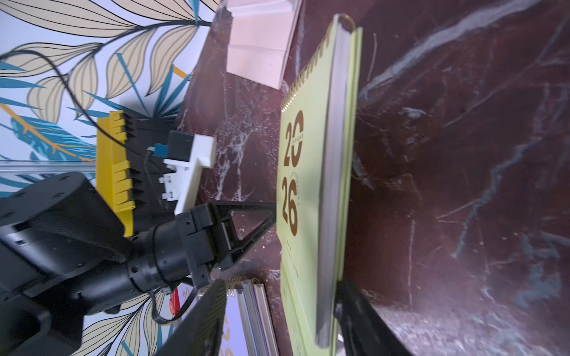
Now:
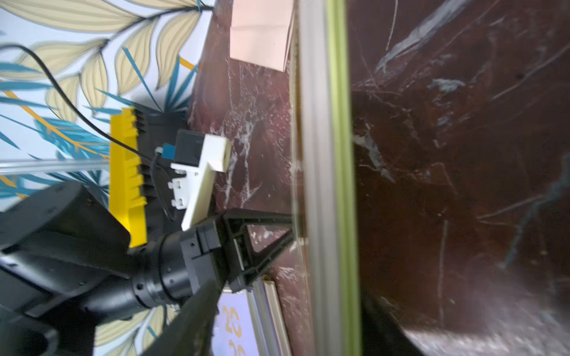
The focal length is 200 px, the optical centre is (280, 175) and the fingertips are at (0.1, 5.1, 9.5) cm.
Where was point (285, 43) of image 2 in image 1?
[281, 65]
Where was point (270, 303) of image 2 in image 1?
[259, 305]
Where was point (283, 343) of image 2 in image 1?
[271, 343]
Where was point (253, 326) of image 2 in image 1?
[243, 328]
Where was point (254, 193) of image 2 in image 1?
[245, 199]
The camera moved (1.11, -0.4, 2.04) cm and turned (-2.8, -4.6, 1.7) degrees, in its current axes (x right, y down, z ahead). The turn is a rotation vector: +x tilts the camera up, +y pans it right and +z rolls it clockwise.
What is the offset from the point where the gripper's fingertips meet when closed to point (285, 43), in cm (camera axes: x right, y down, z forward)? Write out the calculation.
Match in image 1: (281, 65)
Lens distortion: small
With the camera's turn undone = (281, 65) rotated by (2.8, 4.6, -1.7) degrees = (294, 51)
Disparity in x = 294 - 285 = 9 px, too small to triangulate
Estimated depth ~ 21.4 cm
Right of the camera ~ 0.6 cm
Down from the camera ~ -13.1 cm
Offset = (right, down, depth) - fingertips = (0.6, -13.1, 21.4) - (0.1, 5.1, 9.5) = (0.5, -18.2, 11.9) cm
Is that point where the fingertips would close? no
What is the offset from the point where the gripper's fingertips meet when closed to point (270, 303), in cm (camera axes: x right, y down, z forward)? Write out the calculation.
Match in image 1: (259, 305)
Lens distortion: small
With the camera's turn undone = (259, 305) rotated by (2.8, 4.6, -1.7) degrees = (279, 291)
Disparity in y = 291 - 303 = -12 px
Pixels from centre = 291 - 175 = 116 px
Depth = (focal length * move down - pixels from centre * move ahead) / disparity = (200 * (-0.4) - 116 * 2.04) / (-12) = (-80 - 236.64) / (-12) = -316.64 / (-12) = 26.4 cm
Right of the camera ~ -1.2 cm
Down from the camera ~ 15.8 cm
Offset = (right, down, depth) - fingertips = (-1.2, 15.8, 26.4) - (0.1, 5.1, 9.5) = (-1.3, 10.7, 16.9) cm
Is that point where the fingertips would close? no
